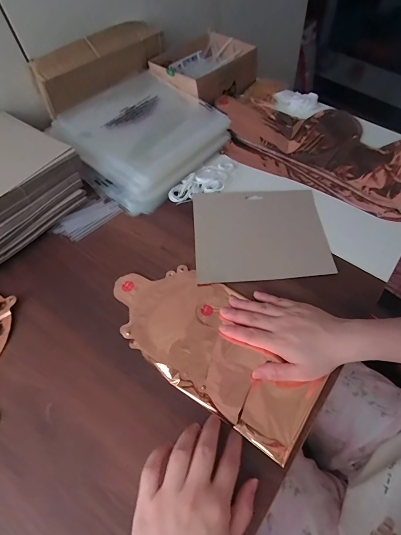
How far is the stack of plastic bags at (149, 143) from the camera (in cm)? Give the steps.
Endpoints: (98, 194), (201, 101)
Real size ~ 23.1 cm
Size in the image = sqrt((201 - 98)**2 + (194 - 101)**2) = 139 px
Focal length ~ 310 px
Distance from the camera = focal length * real size / size in the image = 310 * 23.1 / 139 = 51.5 cm
